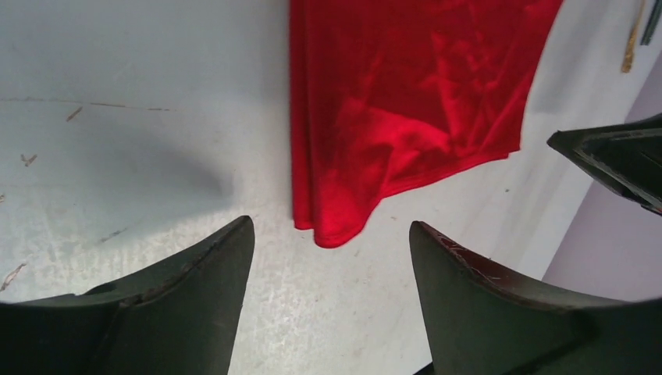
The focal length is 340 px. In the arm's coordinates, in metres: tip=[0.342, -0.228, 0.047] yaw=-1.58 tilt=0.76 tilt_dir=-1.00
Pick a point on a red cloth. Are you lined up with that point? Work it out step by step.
Red cloth: at (412, 70)
Where the gripper would land if it went straight down: (286, 197)
Offset right in the image ≈ 0.084 m
Offset up in the image ≈ 0.056 m
Image right, in the arm's axes = (cos(yaw), sin(yaw)) = (cos(-1.58), sin(-1.58)) = (-0.009, -1.000)
Image up, in the arm's axes = (-sin(yaw), cos(yaw)) = (1.000, -0.009)
Move = offset right * image right + offset up * image up = 0.084 * (-0.009, -1.000) + 0.056 * (1.000, -0.009) = (0.055, -0.085) m
New position = tip + move = (0.342, -0.228) + (0.055, -0.085) = (0.397, -0.313) m
Length of the move = sqrt(0.055^2 + (-0.085)^2) = 0.101 m
Lined up (within 0.02 m)? 0.101 >= 0.02, so no
